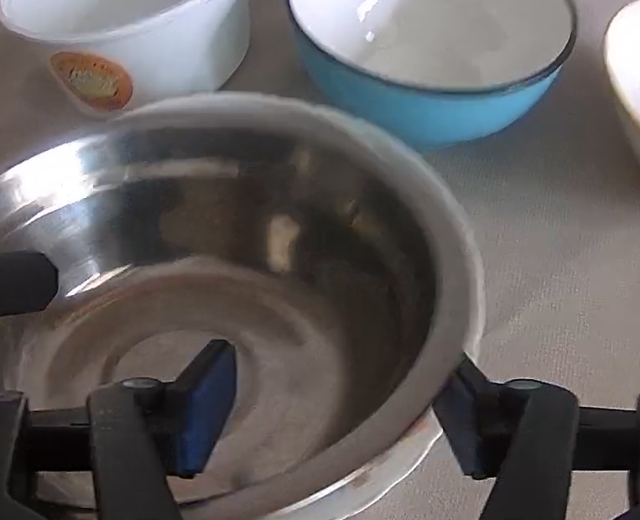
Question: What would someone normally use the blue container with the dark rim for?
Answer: Holding or serving food

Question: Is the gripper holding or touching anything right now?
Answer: Yes, its right finger appears to be gripping the rim of the large shiny metal bowl.

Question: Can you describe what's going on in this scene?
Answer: A black gripper reaches over a large shiny metal bowl, with one finger inside it and another at its rim. Behind it are a white container with an orange sticker and a blue bowl with a white inside, and part of another pale object shows at the right edge. Everything rests on a greyish-beige, cloth-like surface.

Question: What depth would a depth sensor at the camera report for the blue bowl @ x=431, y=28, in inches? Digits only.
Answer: 12.6

